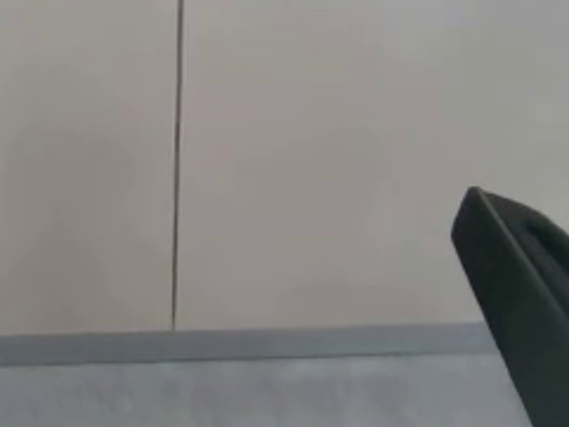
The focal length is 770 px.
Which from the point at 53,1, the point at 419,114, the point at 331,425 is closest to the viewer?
the point at 53,1

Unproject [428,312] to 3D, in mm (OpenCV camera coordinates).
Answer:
(156, 113, 924)

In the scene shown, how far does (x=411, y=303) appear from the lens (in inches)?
35.72

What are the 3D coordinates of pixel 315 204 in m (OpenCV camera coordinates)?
(0.025, -0.009, 0.785)

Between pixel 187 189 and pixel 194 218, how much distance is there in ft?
0.122

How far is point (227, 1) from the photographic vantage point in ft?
2.048

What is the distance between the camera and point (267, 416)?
0.957 meters

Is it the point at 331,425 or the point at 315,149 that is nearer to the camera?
the point at 315,149

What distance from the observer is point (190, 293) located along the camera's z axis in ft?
2.770

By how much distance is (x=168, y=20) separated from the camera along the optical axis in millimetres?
624

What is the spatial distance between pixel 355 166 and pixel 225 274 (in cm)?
18.3

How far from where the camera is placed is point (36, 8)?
1.950 feet

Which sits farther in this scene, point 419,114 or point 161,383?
point 161,383

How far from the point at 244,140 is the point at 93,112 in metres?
0.141

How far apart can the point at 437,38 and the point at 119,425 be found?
0.570 m

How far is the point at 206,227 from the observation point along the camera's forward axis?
78.4 cm

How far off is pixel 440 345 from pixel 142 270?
44.0cm

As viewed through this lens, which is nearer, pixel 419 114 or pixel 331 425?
pixel 419 114

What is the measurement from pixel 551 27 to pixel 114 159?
383 mm

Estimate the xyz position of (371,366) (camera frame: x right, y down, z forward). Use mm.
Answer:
(106, 198, 1032)

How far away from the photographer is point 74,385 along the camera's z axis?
37.60 inches

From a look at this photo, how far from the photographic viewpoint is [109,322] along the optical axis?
85.3 centimetres

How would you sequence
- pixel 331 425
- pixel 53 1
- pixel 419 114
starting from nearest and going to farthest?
pixel 53 1
pixel 419 114
pixel 331 425
